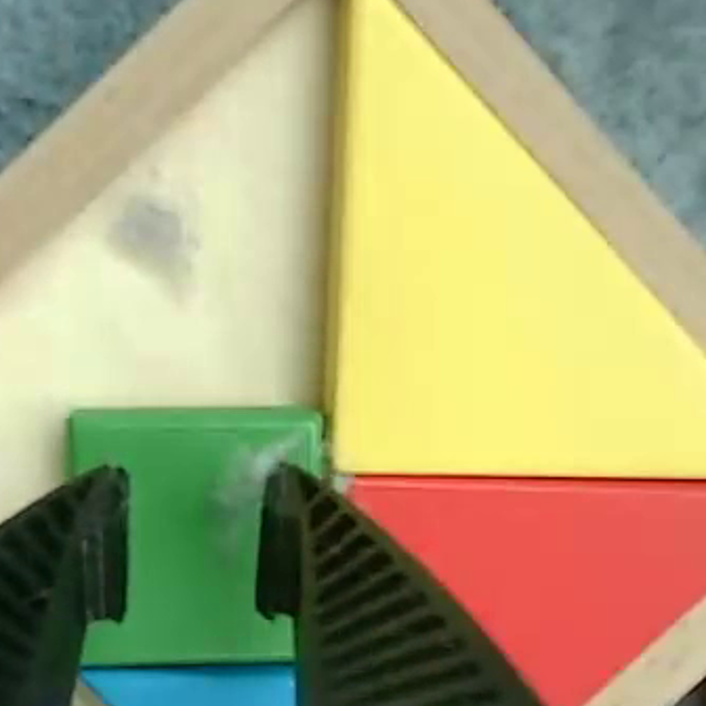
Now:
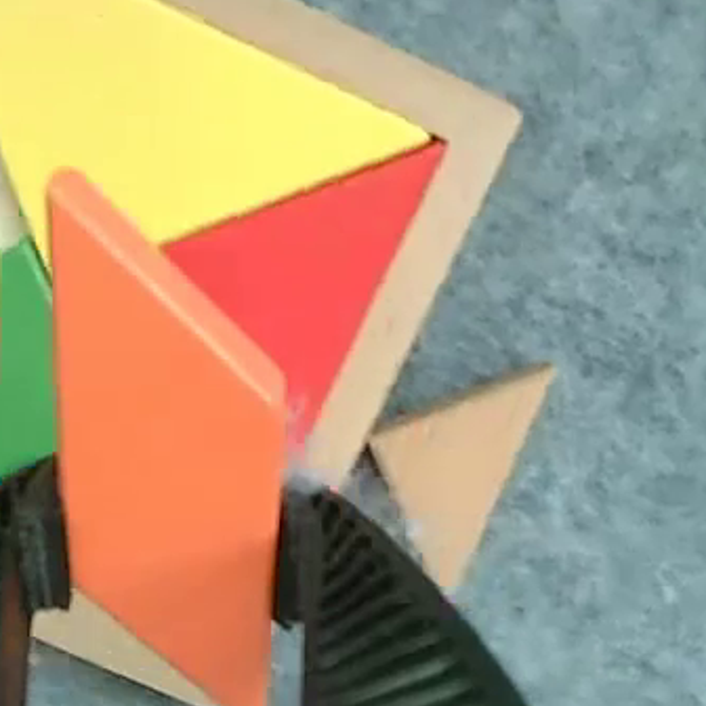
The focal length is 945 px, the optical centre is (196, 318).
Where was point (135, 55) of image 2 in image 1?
[530, 258]
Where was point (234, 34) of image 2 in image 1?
[645, 279]
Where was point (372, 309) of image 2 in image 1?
[666, 637]
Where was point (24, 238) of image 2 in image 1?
[314, 413]
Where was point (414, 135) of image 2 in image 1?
out of view
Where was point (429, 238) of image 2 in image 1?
out of view
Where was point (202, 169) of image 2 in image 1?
[550, 410]
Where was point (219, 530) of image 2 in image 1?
out of view
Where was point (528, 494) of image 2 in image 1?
out of view
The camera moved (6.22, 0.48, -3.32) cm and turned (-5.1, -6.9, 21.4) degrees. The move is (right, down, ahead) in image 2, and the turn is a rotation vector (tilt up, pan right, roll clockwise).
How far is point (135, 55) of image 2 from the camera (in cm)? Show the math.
Match in image 1: (530, 258)
Lens distortion: small
Corrected for the turn = (530, 258) rotated by (5.1, 6.9, -21.4) degrees = (603, 21)
Shift in x = 603 - 135 = 468 px
Pixels from centre = 603 - 196 = 407 px
Depth = (focal length * move right - pixels from centre * move ahead) / shift = (945 * 6.22 - 407 * (-3.32)) / 468 = (5877.9 - (-1351.24)) / 468 = 7229.14 / 468 = 15.4 cm
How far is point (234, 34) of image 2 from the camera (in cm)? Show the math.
Match in image 1: (645, 279)
Lens distortion: small
Corrected for the turn = (645, 279) rotated by (5.1, 6.9, -21.4) degrees = (733, -7)
Shift in x = 733 - 234 = 499 px
Pixels from centre = 733 - 196 = 537 px
Depth = (focal length * move right - pixels from centre * move ahead) / shift = (945 * 6.22 - 537 * (-3.32)) / 499 = (5877.9 - (-1782.84)) / 499 = 7660.74 / 499 = 15.4 cm
